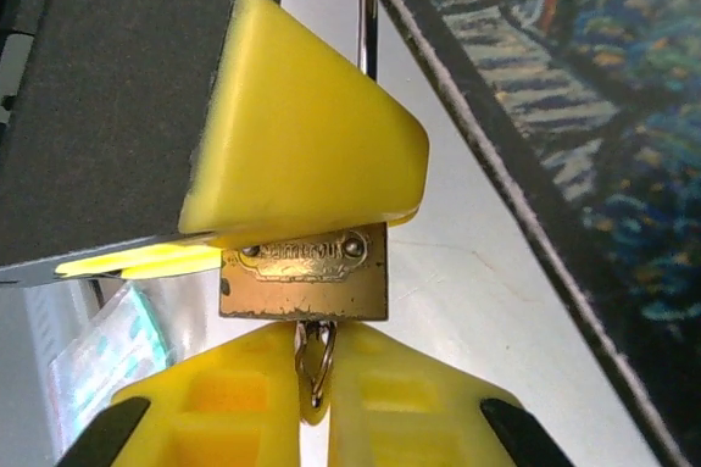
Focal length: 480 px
- I need the distance between the fingertips and the brass padlock near (305, 272). Use meters.
- 0.021 m
- How distant is the key near (313, 359) from the gripper fingertips, in meters?
- 0.007 m
